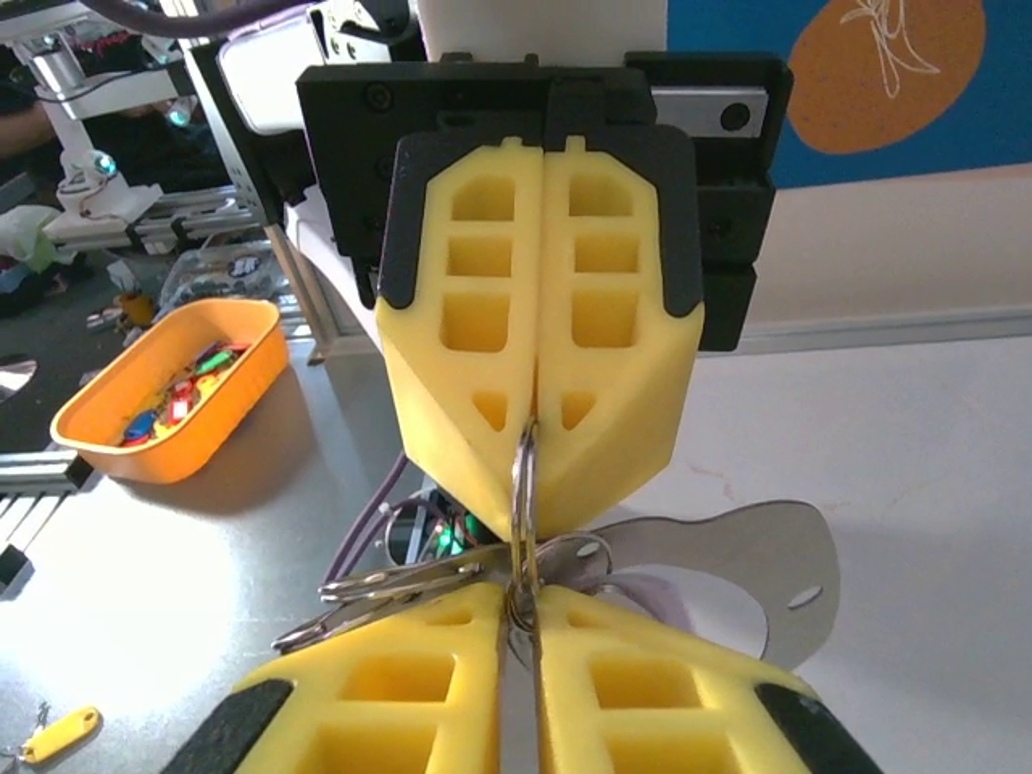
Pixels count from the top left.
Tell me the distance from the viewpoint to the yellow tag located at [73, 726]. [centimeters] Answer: 45.7 centimeters
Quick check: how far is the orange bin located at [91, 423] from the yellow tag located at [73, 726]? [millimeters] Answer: 320 millimeters
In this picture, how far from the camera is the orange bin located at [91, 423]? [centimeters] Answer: 66.4 centimeters
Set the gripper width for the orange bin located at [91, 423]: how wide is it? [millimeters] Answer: 247 millimeters
